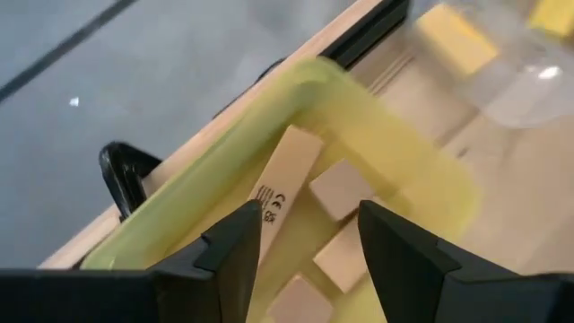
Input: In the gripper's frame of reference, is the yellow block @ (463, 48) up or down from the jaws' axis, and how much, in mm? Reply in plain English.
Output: In gripper coordinates, the vertical correction needed to align with the yellow block @ (463, 48) is 63 millimeters up.
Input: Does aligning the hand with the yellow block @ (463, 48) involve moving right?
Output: yes
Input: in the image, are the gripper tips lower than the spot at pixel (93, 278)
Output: No.
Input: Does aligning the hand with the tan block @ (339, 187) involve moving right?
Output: yes
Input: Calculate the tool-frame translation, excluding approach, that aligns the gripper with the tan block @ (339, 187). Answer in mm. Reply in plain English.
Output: Aligning the claw with the tan block @ (339, 187) in the gripper's frame takes 22 millimeters right and 22 millimeters down.
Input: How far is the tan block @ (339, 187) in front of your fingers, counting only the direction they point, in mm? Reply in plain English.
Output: Along the gripper's pointing direction, the tan block @ (339, 187) lies ahead of the fingertips by 72 millimeters.
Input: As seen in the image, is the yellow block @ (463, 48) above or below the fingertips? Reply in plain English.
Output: The yellow block @ (463, 48) appears above the fingertips in the image.
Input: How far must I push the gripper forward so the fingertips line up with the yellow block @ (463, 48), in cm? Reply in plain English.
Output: The along-axis distance from the fingertips to the yellow block @ (463, 48) works out to 13.2 centimeters.
